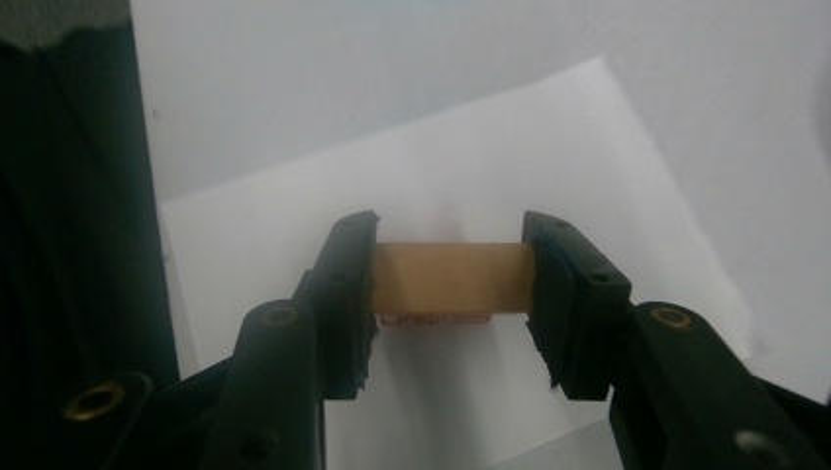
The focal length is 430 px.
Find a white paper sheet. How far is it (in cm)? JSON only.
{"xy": [461, 147], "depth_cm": 13.6}
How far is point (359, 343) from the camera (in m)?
0.076
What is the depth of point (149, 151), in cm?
13.6
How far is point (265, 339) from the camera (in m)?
0.065
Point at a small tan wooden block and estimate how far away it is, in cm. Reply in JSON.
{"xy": [449, 277], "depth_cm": 9.0}
